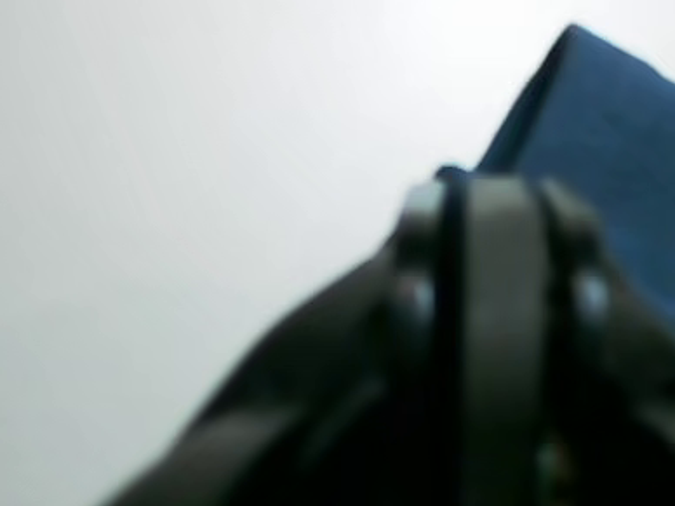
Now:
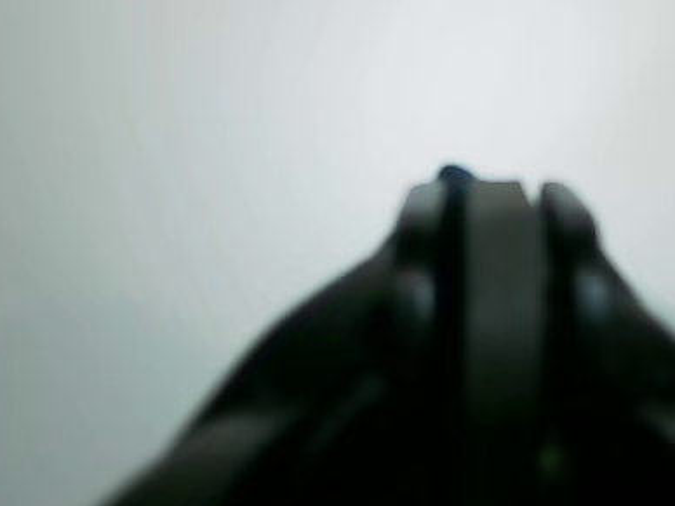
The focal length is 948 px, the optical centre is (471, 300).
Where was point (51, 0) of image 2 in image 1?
out of view
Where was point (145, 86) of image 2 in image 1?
out of view
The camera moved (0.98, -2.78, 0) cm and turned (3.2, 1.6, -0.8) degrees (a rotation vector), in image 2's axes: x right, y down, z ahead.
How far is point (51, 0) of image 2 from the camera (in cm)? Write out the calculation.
Match in image 1: out of view, so can't triangulate
Estimated depth ≈ 17.3 cm
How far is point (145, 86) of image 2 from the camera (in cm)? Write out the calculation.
Match in image 1: out of view, so can't triangulate
Estimated depth ≈ 17.3 cm
